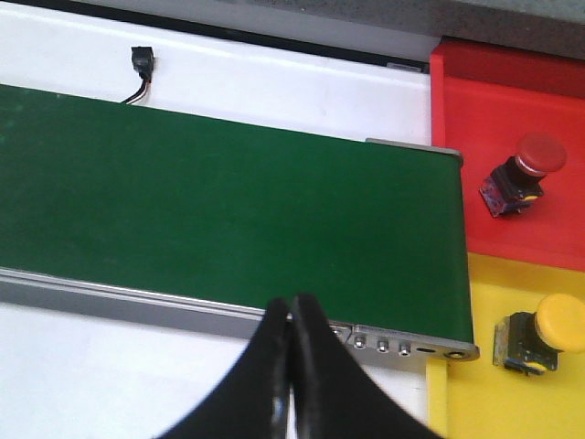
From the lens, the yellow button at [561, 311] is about 287 mm away.
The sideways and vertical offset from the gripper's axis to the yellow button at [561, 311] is 168 mm to the right and 91 mm down.
